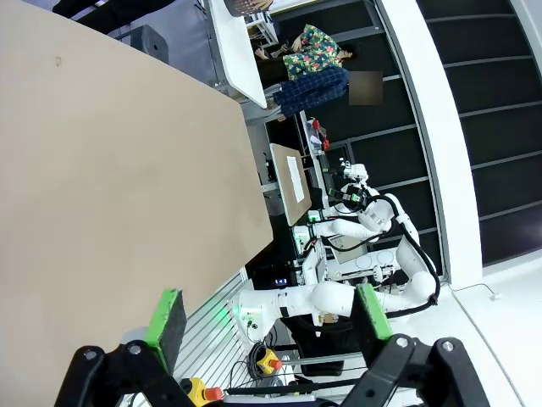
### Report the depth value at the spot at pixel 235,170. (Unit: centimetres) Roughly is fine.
Around 103cm

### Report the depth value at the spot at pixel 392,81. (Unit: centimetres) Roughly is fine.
Around 443cm

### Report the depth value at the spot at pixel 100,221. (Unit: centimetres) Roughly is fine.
Around 43cm

